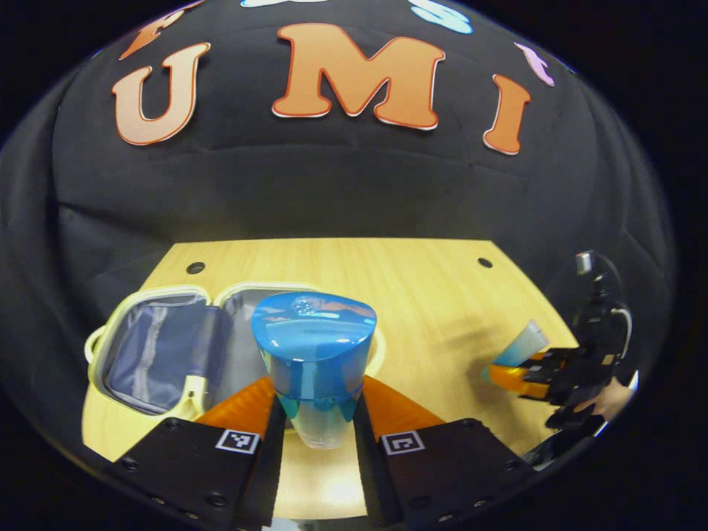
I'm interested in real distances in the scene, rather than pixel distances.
Work out how far the spot at pixel (228, 427) is from the spot at pixel (393, 338). 41.0 cm
How far does the spot at pixel (393, 338) lie from the point of view of this shot? 44.3 cm
Depth estimate for the spot at pixel (305, 368), please. 7.2 cm
Now determine: the spot at pixel (228, 427) or the spot at pixel (339, 150), which is farther from the camera? the spot at pixel (339, 150)
Work out how far the spot at pixel (363, 316) is from the camera's viewpoint. 8.7 cm
Tell me the distance between the camera and the spot at pixel (329, 136). 45.8 cm
Depth reading at the spot at pixel (410, 288)? 57.9 cm
